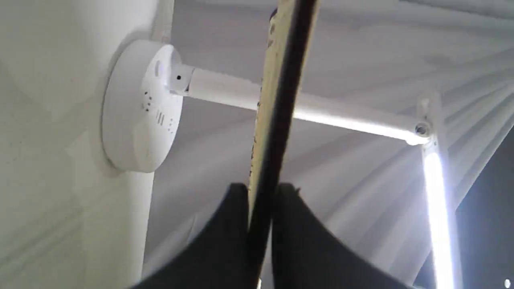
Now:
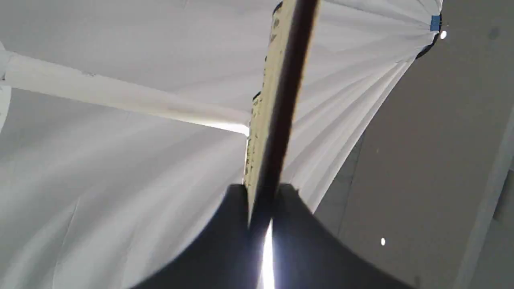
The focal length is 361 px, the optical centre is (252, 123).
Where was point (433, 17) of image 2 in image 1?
out of view
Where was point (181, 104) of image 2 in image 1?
[344, 110]
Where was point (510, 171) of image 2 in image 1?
out of view
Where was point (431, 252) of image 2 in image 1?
out of view
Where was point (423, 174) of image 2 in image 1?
out of view
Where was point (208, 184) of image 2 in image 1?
[319, 203]
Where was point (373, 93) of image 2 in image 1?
[508, 107]
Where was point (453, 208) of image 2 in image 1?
out of view
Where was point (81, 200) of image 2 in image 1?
[200, 212]
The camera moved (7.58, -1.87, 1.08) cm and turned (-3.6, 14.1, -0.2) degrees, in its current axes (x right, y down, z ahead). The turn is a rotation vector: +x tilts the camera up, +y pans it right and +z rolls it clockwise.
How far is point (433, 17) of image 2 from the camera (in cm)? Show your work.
Same point in image 1: out of view, so can't triangulate
Depth ≈ 143.2 cm
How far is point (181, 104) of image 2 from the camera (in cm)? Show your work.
Same point in image 1: (344, 110)
Lens distortion: small
Without the rotation = (344, 110) rotated by (3.6, -14.1, 0.2) degrees = (253, 88)
Disparity in x = 253 - 181 = 72 px
Pixels from centre = 253 - 252 = 1 px
Depth = (focal length × move right - pixels from centre × move ahead) / disparity = (361 × 7.58 - 1 × 1.08) / 72 = (2736.38 - 1.08) / 72 = 2735.3 / 72 = 38.0 cm
